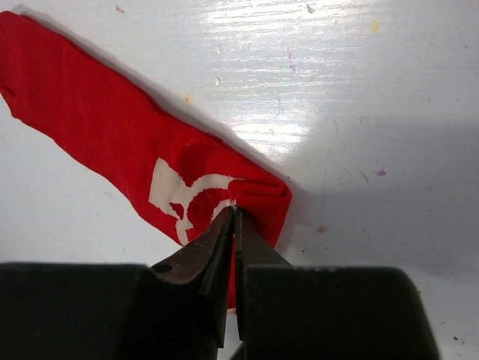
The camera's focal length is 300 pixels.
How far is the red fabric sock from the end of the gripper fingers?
0.038 meters

